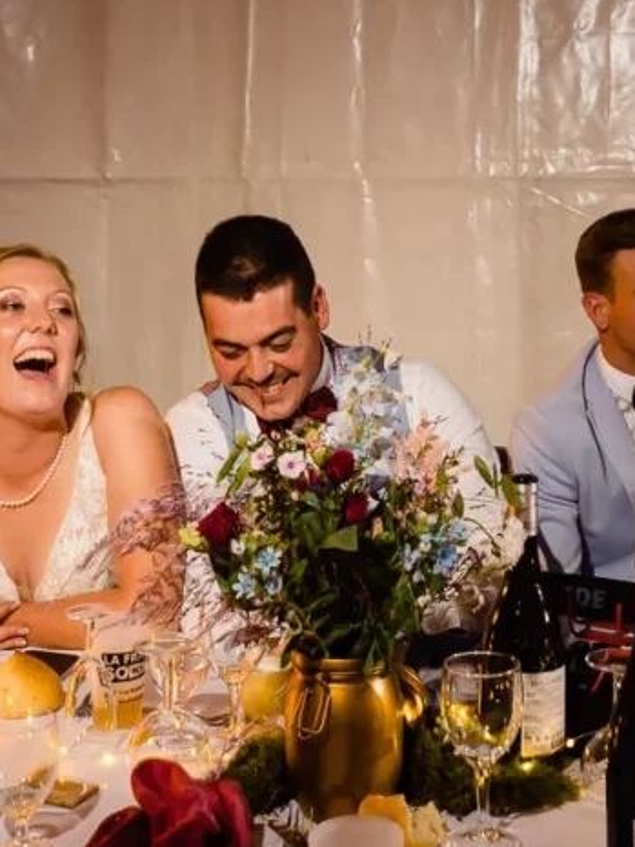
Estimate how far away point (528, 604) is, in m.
1.617
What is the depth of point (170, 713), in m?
1.560
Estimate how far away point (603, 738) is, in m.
1.506
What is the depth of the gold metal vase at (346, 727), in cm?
135.4
